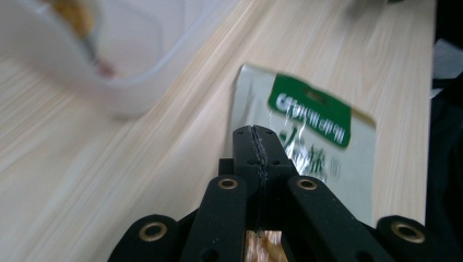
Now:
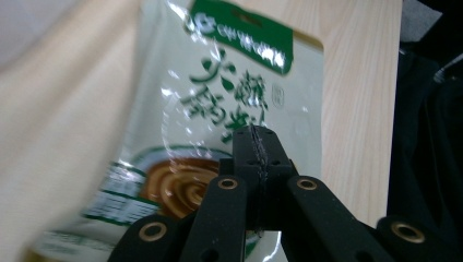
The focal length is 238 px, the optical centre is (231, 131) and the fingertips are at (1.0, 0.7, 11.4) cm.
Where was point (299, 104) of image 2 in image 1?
[353, 176]
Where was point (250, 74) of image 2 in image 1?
[314, 149]
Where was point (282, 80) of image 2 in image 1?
[340, 154]
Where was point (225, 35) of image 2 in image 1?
[299, 113]
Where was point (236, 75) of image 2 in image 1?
[304, 149]
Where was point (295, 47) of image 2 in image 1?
[352, 124]
